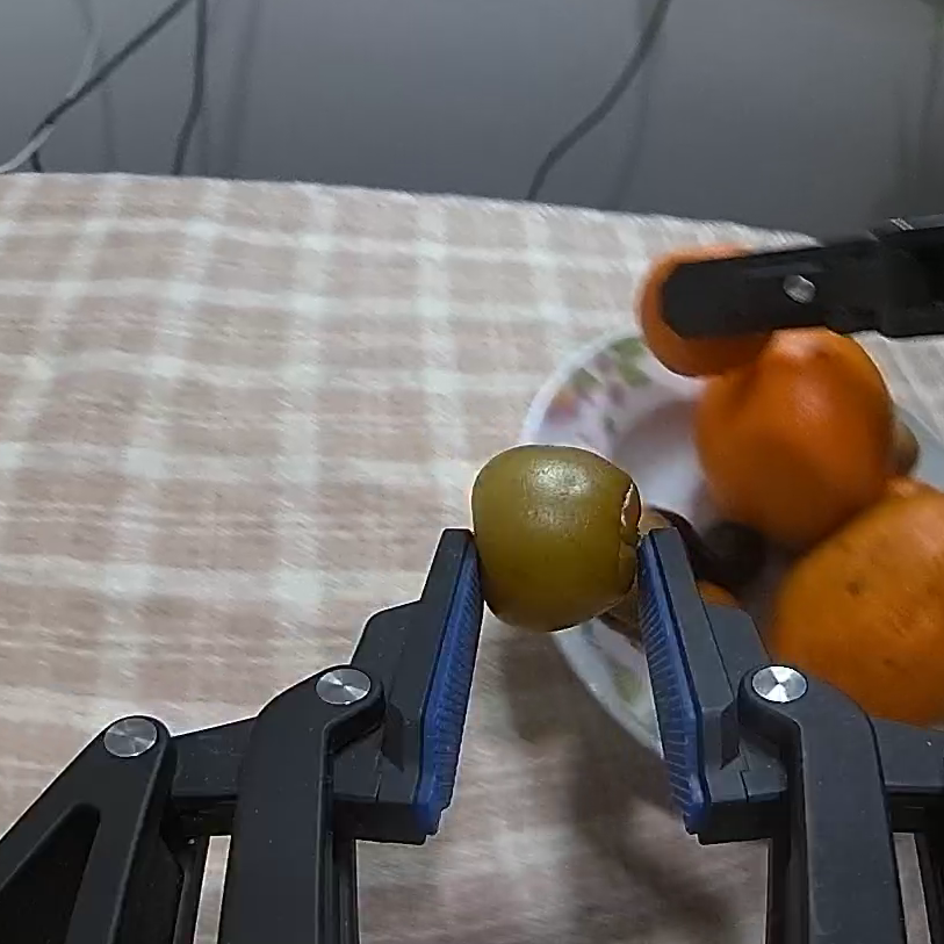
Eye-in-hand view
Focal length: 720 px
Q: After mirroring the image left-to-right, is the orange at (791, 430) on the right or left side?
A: Left.
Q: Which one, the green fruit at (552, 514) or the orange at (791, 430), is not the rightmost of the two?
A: The green fruit.
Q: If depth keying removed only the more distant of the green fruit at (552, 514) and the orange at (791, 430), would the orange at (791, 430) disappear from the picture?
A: Yes.
